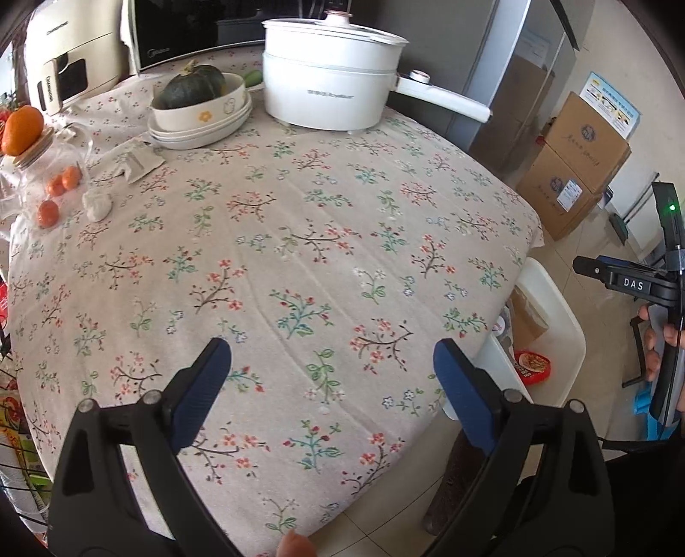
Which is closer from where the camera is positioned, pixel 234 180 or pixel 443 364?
pixel 443 364

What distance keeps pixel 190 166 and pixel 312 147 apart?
7.00 inches

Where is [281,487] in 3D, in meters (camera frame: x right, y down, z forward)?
(-0.035, 0.156, 0.138)

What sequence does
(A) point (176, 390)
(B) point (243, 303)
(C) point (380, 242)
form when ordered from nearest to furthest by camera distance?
(A) point (176, 390)
(B) point (243, 303)
(C) point (380, 242)

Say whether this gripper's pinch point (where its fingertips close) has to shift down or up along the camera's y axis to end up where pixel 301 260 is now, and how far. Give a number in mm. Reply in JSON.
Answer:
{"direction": "up", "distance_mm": 44}

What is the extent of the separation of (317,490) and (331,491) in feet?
0.033

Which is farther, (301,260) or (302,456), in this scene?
(301,260)

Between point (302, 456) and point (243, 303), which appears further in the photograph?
point (243, 303)

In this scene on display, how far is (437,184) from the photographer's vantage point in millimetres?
350

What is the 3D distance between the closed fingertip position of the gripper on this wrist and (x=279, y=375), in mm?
83

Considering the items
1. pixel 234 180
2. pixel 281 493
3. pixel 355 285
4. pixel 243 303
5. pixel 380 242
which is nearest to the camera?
pixel 281 493

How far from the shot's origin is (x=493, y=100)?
16.02 inches

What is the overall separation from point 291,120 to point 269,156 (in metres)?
0.087

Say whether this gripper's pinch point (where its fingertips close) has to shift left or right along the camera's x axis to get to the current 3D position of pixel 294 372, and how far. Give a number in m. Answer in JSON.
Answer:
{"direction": "left", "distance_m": 0.028}

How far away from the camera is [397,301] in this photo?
23.6 cm

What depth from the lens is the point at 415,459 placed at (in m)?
0.407

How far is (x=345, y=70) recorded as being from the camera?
28.4cm

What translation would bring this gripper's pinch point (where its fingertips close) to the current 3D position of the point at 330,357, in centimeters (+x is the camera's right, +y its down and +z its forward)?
(0.0, 3.4, 7.1)

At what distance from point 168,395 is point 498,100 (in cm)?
69.8

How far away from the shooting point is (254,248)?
0.813 ft

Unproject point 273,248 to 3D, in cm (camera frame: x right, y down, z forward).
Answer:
(-5.6, -2.1, 25.1)

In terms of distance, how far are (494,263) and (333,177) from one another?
22.9 centimetres

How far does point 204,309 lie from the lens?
0.677 feet

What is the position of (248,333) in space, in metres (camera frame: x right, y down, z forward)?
(-0.067, 0.052, 0.202)

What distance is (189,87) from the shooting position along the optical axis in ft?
0.853

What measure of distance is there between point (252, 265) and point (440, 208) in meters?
0.245

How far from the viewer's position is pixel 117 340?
0.566 feet
